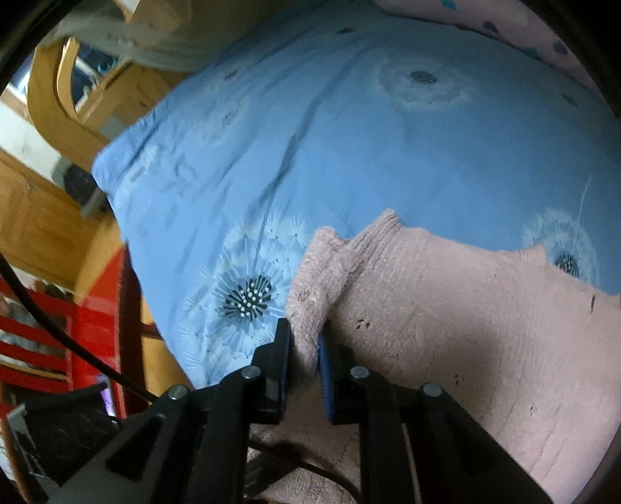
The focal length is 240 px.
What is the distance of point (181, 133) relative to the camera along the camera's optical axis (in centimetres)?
45.7

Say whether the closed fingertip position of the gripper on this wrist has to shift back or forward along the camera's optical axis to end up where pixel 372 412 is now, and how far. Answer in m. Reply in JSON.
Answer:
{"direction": "back", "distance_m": 0.072}

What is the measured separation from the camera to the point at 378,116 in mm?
241

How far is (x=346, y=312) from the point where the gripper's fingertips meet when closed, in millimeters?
30

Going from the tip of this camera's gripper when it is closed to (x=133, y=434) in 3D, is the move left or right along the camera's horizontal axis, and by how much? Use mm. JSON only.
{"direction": "left", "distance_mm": 49}

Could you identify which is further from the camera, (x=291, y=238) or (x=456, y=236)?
(x=291, y=238)

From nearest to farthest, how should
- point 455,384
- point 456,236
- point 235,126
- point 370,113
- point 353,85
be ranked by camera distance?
point 455,384 → point 456,236 → point 370,113 → point 353,85 → point 235,126

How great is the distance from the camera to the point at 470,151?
0.596 feet

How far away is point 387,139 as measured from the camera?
22.5cm

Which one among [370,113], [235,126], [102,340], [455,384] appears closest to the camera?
[455,384]

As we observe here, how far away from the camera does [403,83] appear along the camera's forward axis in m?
0.25

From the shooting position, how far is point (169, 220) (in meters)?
0.33

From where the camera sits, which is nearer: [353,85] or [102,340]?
[353,85]

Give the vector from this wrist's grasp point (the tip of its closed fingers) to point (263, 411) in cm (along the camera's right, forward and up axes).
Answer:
(-1.3, -6.3, -1.0)

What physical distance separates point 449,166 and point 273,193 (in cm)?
19.1

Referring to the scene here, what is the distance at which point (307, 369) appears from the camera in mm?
103

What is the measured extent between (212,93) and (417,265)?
645 mm

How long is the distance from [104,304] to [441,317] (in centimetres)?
64.6

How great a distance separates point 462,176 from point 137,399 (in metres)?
0.49

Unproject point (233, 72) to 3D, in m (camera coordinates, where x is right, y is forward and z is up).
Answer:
(-0.190, 0.494, 0.557)

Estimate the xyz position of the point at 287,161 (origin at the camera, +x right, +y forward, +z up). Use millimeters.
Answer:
(-16, 268, 127)

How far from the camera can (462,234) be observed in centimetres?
16.6

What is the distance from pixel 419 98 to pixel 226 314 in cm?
35.1

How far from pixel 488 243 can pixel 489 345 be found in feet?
0.28

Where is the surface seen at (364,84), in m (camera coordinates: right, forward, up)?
(0.096, 0.274, 0.276)

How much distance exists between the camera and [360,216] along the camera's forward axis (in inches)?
8.14
